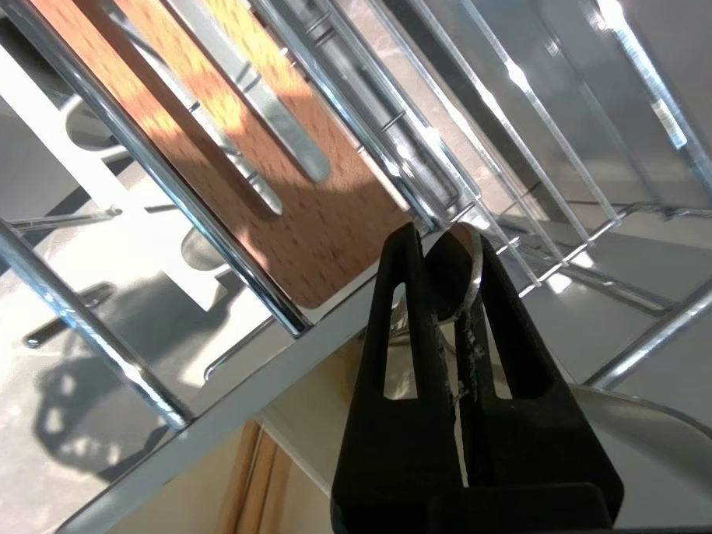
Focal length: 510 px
[request] Give the depth of the spot at pixel (124,107) relative to the camera. In centimetres, please. Roughly is fine. Spell it out.
[reply] seventeen centimetres
[request] What depth would a depth sensor at the camera report for the spot at pixel (541,49) in centimetres? Roughly is fine. Spell it out.
[reply] thirty-seven centimetres
[request] Please estimate how far the spot at pixel (271,166) lies from the spot at pixel (351,300). In centimetres, please. Roughly is fine. Spell it out.
[reply] six centimetres
